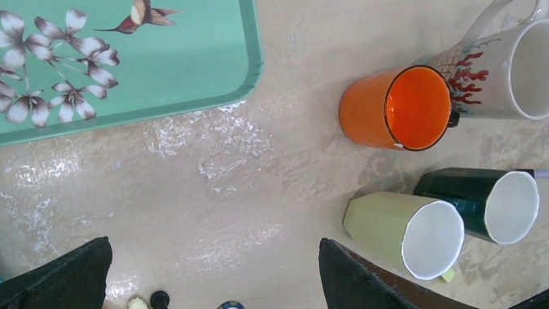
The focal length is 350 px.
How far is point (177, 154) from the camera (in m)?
0.375
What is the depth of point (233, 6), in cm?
36.7
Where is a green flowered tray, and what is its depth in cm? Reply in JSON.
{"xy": [21, 64], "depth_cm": 31.5}
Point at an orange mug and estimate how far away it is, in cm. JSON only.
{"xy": [395, 113], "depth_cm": 43.8}
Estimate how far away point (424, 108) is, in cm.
39.8
